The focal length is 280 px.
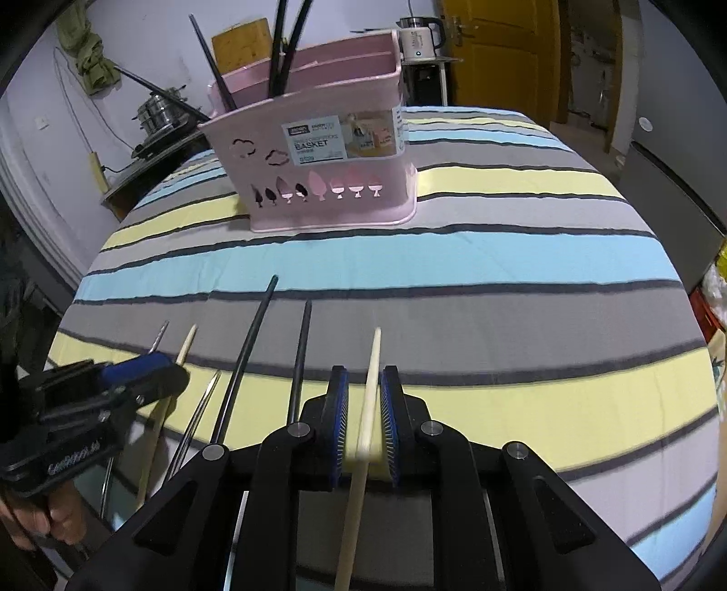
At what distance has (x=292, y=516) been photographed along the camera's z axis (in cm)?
4.9

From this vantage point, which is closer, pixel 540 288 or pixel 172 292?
pixel 540 288

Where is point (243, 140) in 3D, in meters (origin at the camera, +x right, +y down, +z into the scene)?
(-0.082, -0.114, 0.157)

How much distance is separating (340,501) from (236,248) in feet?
0.65

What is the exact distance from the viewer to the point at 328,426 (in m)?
0.08

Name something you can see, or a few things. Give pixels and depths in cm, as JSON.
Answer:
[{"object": "pink basket", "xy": [318, 177], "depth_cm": 18.0}]

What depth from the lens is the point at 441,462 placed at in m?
0.06

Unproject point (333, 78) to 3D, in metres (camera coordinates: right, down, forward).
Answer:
(-0.020, -0.159, 0.148)

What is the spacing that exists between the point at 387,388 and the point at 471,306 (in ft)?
0.23

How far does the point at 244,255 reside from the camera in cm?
20.4

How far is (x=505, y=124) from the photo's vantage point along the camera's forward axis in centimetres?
30.3

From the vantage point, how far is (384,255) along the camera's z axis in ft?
0.58

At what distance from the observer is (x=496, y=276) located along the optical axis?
0.15m

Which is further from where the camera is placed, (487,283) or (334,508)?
(487,283)

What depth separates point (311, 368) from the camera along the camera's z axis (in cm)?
14.1

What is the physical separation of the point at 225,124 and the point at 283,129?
0.145ft

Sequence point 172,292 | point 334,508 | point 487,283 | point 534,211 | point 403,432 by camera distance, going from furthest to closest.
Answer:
point 172,292 → point 534,211 → point 487,283 → point 334,508 → point 403,432

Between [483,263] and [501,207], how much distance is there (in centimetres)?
6.4
